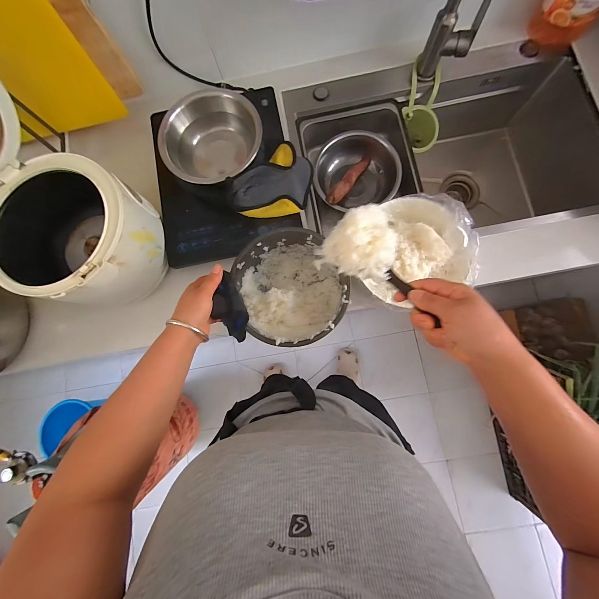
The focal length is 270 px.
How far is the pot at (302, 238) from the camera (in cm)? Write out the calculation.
Endpoints: (234, 282), (350, 282)
Physical size ≈ 21.8 cm
Size in pixels = 350 − 234 = 116 px
Distance from the camera = focal length × physical size ÷ size in pixels = 270 × 21.8 ÷ 116 = 50.7 cm
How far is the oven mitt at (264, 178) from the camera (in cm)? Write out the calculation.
Endpoints: (226, 188), (310, 188)
Physical size ≈ 16.9 cm
Size in pixels = 310 − 226 = 84 px
Distance from the camera = focal length × physical size ÷ size in pixels = 270 × 16.9 ÷ 84 = 54.3 cm
